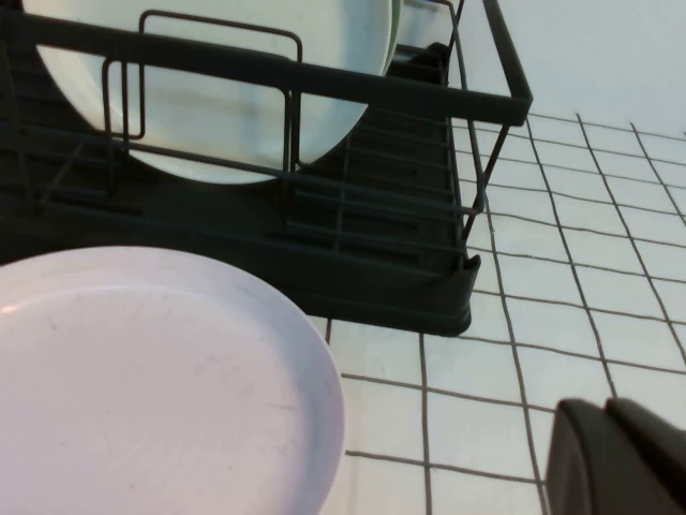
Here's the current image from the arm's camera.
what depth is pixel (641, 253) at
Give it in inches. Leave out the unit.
17.9
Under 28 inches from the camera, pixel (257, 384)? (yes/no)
yes
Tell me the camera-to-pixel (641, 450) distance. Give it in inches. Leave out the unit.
3.7
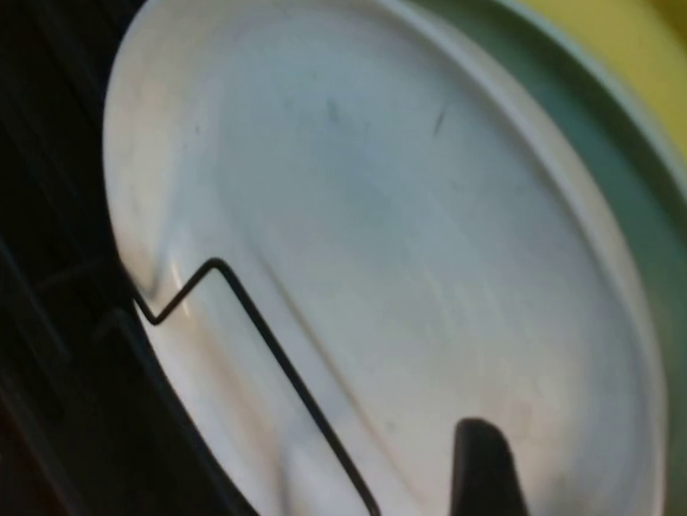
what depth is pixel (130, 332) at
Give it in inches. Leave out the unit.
11.6
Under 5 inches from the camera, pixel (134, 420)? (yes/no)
no
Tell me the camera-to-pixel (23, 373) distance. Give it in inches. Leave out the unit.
10.7
